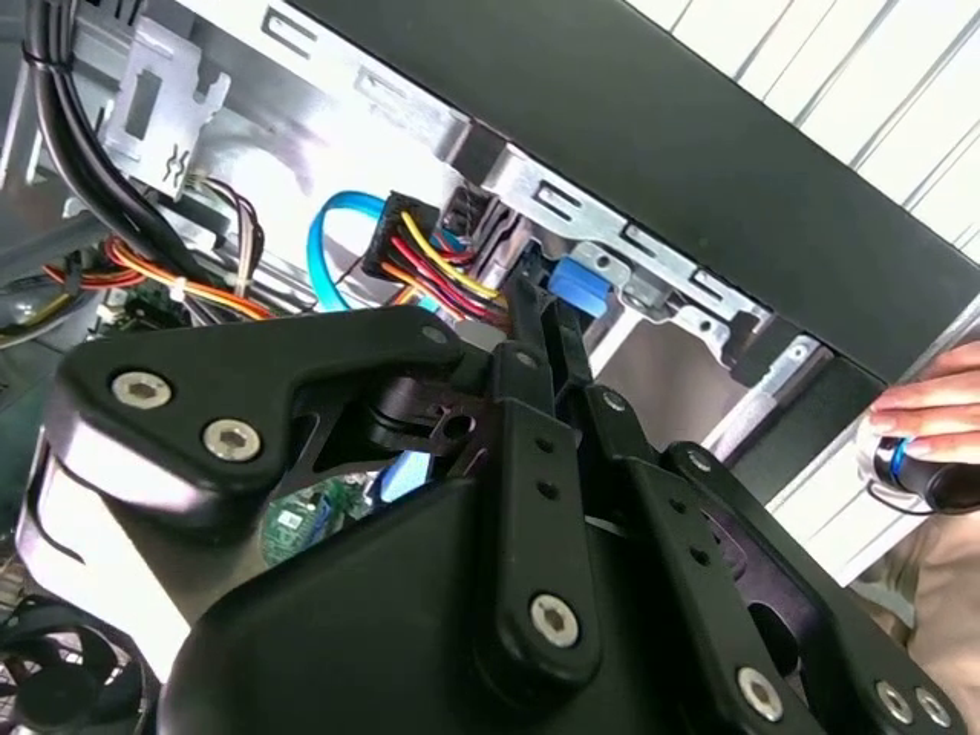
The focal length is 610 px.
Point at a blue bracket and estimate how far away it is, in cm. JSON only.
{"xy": [582, 287], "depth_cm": 16.2}
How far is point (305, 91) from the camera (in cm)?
28.6
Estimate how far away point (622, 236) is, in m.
0.148
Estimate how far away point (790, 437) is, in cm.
16.8
